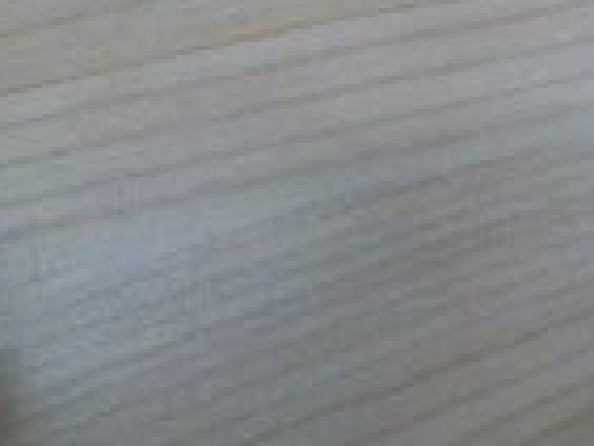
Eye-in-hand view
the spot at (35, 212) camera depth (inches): 4
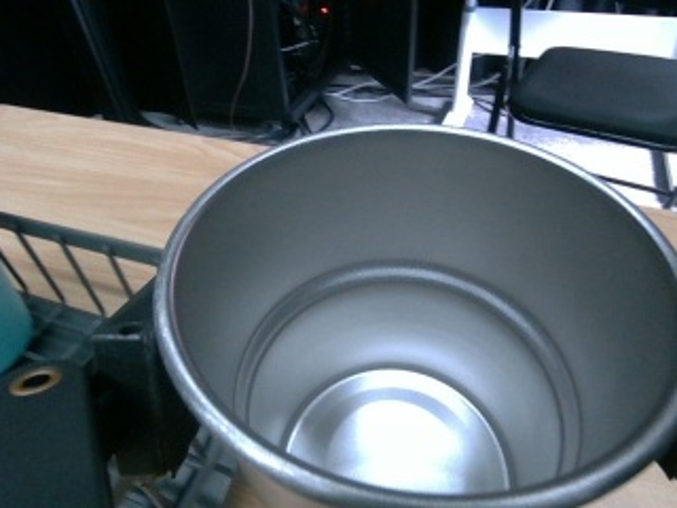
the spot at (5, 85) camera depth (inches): 52
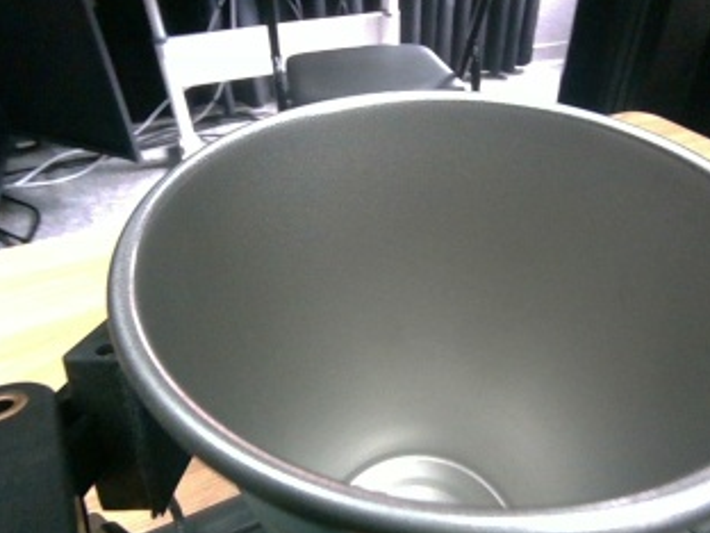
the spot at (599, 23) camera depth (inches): 46
